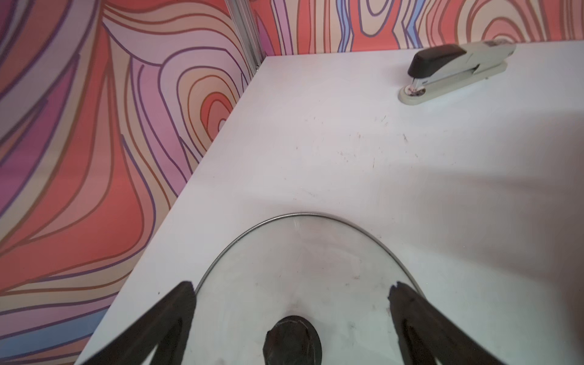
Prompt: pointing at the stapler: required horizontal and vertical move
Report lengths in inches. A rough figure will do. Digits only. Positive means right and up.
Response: [8, 4]

